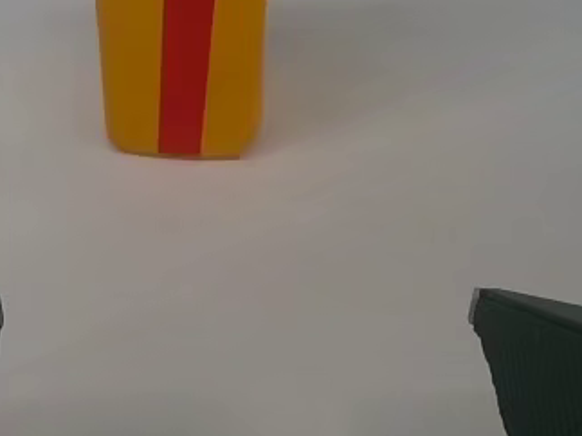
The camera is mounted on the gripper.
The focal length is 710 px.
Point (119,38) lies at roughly 17.2 centimeters from the camera.
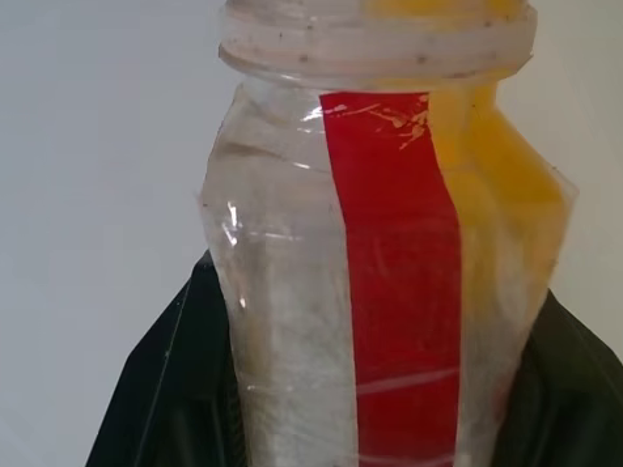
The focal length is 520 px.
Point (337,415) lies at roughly 6.7 centimeters from the camera.
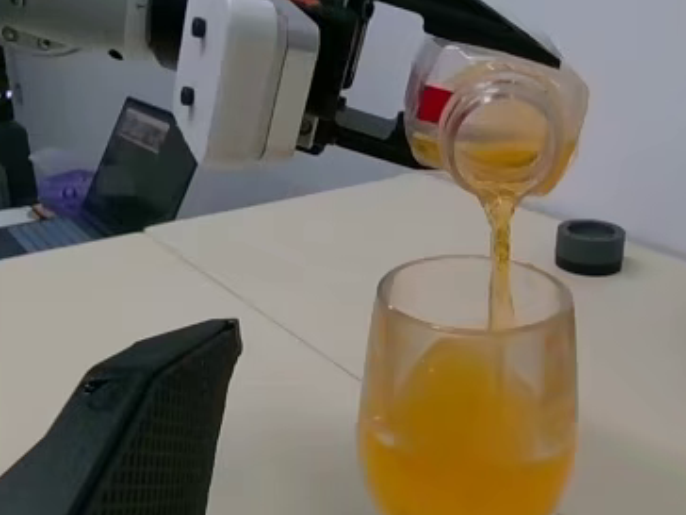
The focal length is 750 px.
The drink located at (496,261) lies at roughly 24.6 centimeters from the camera.
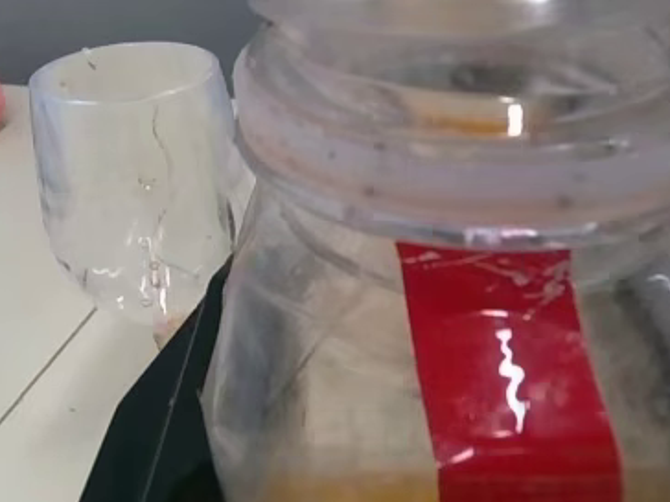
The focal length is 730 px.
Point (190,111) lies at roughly 23.5 centimeters from the camera.
